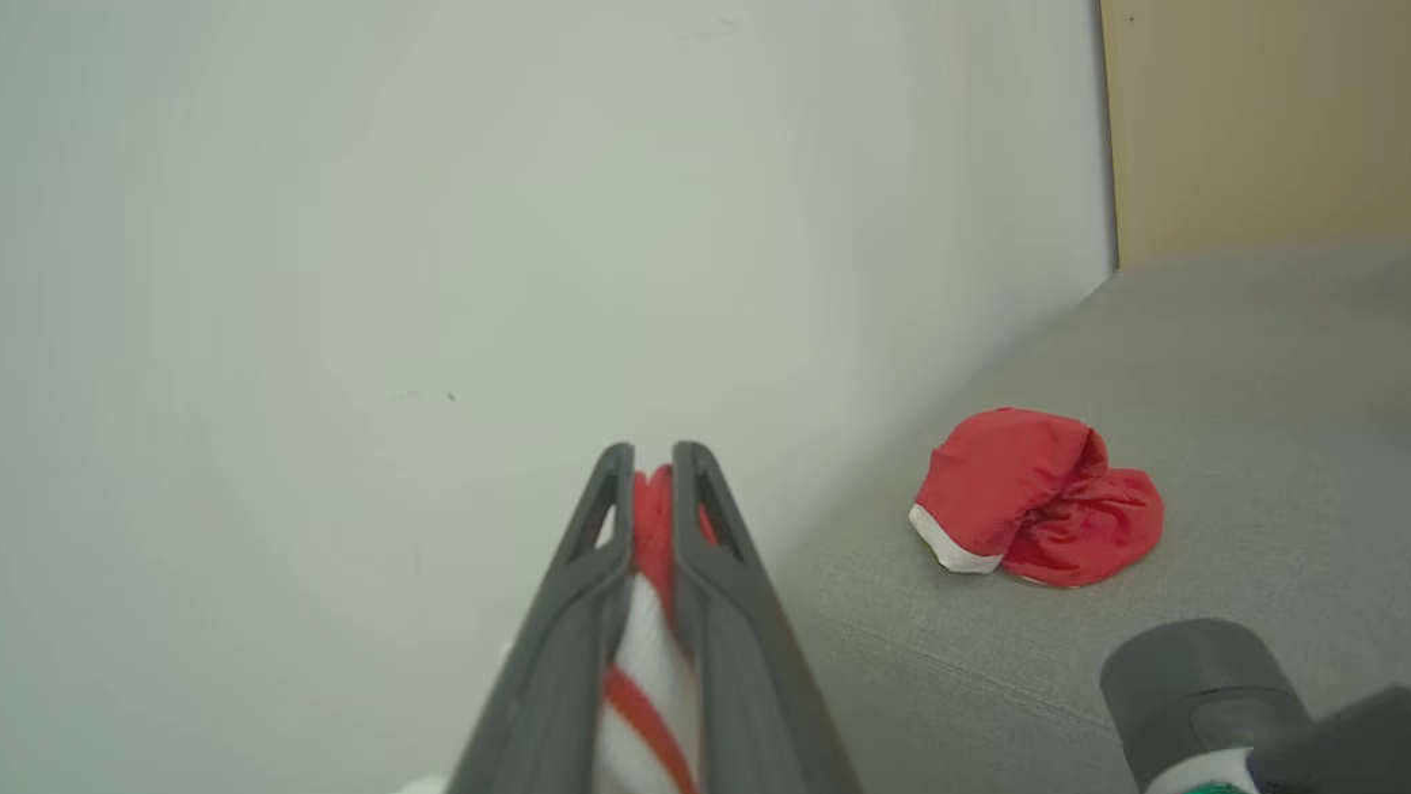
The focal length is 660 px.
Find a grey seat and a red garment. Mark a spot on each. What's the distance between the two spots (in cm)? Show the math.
Grey seat: pixel (1288, 376), depth ≈ 66.0 cm
Red garment: pixel (1029, 505), depth ≈ 49.2 cm
Difference in the image plane ≈ 40.2 cm
Depth difference = 66.0 - 49.2 = 16.8 cm
Distance = √(difference in the image plane² + depth difference²) = √(40.2² + 16.8²) = 43.6 cm
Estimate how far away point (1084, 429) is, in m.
0.477
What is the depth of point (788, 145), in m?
0.783
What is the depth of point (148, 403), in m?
0.446
